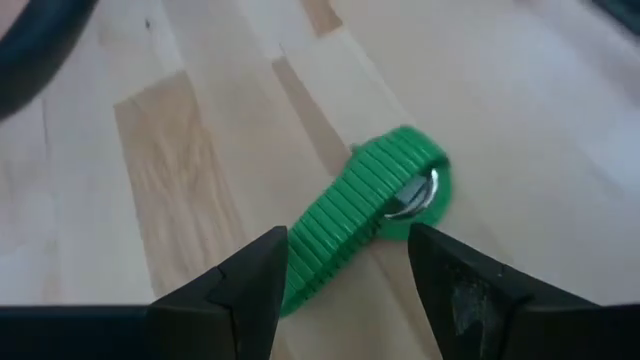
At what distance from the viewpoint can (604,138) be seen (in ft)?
0.41

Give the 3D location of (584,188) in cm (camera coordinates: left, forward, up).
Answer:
(-9.8, 12.0, -0.2)

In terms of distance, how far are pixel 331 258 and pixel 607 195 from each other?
105 millimetres

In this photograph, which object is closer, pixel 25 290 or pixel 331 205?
pixel 331 205

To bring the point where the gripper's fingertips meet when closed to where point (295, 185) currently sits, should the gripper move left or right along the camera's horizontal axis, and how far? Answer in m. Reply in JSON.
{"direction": "left", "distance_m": 0.022}

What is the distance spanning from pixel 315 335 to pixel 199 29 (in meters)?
0.18

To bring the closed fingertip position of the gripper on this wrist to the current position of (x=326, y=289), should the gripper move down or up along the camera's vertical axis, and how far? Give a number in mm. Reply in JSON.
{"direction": "down", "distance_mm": 22}

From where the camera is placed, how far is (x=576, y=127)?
129 mm

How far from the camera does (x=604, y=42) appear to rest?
13.9 cm

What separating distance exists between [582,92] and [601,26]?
0.04 metres

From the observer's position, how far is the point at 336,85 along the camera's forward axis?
0.518 ft

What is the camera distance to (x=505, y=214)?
122 millimetres

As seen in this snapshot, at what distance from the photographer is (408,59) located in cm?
15.5

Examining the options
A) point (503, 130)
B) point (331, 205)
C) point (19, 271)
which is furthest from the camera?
point (19, 271)

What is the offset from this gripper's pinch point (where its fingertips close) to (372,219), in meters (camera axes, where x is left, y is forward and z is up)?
(-0.007, 0.002, 0.007)

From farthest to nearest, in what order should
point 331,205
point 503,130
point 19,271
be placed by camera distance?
point 19,271
point 503,130
point 331,205

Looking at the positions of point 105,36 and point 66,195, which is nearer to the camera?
point 66,195

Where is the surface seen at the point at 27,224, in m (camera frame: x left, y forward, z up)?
(0.150, 0.163, -0.021)

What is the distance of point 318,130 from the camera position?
0.15m

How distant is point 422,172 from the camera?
0.12 meters

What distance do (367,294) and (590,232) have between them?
0.08m

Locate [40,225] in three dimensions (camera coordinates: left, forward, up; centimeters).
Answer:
(14.3, 16.2, -2.1)

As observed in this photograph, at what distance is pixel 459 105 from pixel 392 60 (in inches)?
1.56

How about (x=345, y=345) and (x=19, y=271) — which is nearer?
(x=345, y=345)

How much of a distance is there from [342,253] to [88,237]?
126 millimetres

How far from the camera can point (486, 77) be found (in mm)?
144

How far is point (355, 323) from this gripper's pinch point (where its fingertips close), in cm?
3.4
